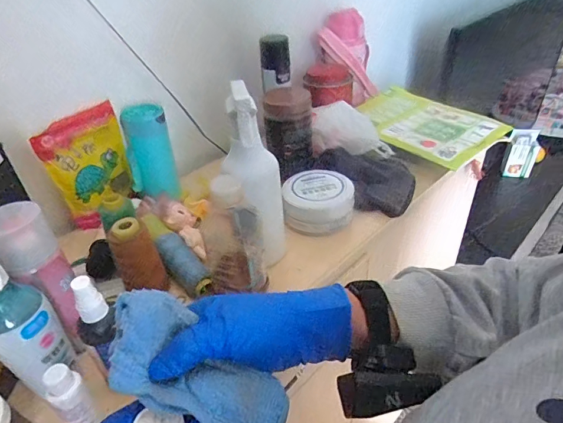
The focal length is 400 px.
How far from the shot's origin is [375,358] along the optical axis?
11.66 inches

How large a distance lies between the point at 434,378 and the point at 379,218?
32.2 centimetres

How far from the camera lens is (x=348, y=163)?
633 mm

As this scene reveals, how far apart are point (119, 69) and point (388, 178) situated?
44.2cm

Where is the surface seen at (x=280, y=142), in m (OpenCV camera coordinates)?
(-0.001, -0.106, 0.620)

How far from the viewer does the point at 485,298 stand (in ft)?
1.021

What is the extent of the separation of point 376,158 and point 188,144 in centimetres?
32.5

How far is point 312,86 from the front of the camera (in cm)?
76.6

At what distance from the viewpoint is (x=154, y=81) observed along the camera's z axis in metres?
0.620

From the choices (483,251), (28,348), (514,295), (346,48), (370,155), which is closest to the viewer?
(514,295)

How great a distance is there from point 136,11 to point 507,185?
139.6 cm

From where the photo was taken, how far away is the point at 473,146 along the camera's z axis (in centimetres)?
64.0

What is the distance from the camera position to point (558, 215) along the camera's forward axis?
1715 mm

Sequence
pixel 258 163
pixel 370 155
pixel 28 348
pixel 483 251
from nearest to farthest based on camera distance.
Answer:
1. pixel 28 348
2. pixel 258 163
3. pixel 370 155
4. pixel 483 251

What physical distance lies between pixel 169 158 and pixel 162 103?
0.105 meters

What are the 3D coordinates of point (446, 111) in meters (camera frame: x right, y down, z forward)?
(0.298, -0.181, 0.730)

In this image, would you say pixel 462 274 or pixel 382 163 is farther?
pixel 382 163

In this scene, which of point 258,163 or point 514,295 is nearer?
point 514,295

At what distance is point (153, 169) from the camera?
60.0 cm

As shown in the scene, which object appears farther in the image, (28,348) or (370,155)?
(370,155)

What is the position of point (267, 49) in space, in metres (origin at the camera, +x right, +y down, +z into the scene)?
(-0.024, -0.264, 0.661)

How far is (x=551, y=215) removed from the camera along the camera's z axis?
1.655m

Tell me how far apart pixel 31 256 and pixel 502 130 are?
0.689 m
